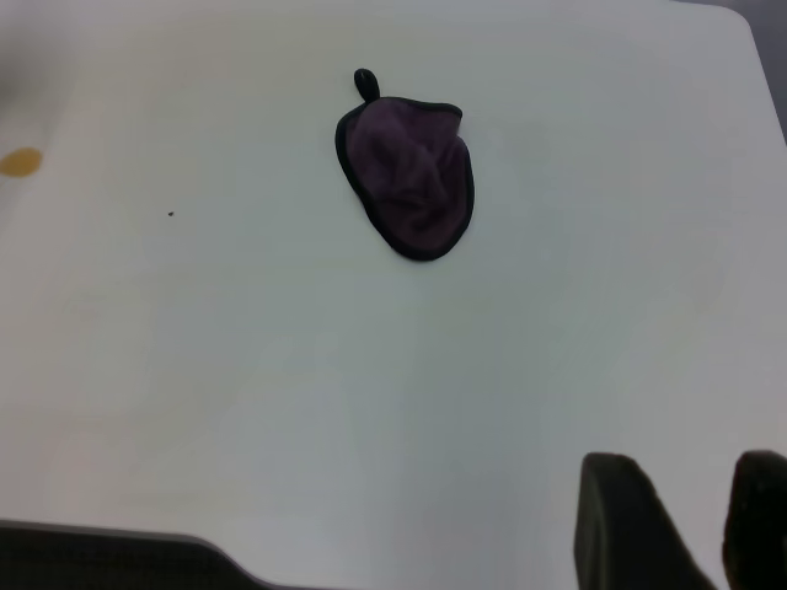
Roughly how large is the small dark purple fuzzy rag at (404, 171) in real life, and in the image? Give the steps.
True size ≈ 12.5 cm
Edges: (336, 143), (472, 199)
Apparent size = √((472 − 336)² + (199 − 143)²) = 147 px
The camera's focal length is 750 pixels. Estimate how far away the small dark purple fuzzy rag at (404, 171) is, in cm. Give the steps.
Depth = focal length × true size / apparent size = 750 × 12.5 / 147 = 63.8 cm
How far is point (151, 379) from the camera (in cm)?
51.2
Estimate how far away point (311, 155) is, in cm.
62.7
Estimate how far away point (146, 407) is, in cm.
50.1
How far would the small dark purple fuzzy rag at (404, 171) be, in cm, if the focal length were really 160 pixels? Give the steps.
Depth = focal length × true size / apparent size = 160 × 12.5 / 147 = 13.6 cm
